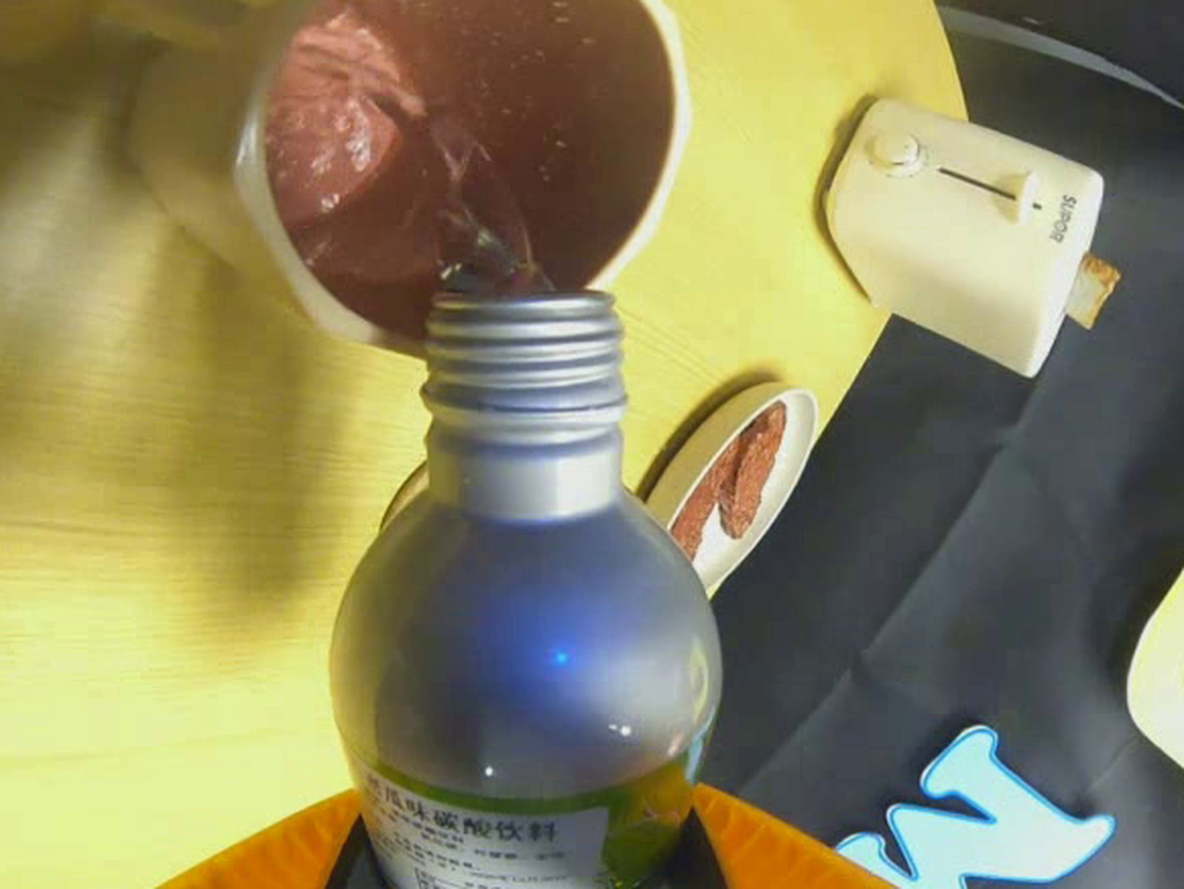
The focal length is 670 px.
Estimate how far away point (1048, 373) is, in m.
0.529
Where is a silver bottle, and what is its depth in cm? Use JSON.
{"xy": [523, 641], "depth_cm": 8.0}
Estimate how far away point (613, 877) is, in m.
0.099
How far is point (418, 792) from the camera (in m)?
0.087
